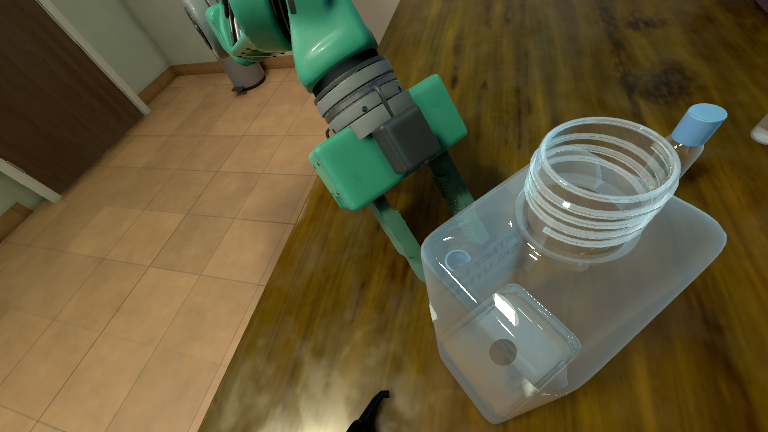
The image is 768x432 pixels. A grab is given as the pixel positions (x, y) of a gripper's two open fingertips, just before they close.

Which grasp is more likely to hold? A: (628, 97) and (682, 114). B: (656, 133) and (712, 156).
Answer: B

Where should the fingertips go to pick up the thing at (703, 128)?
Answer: [[653, 133], [717, 154]]

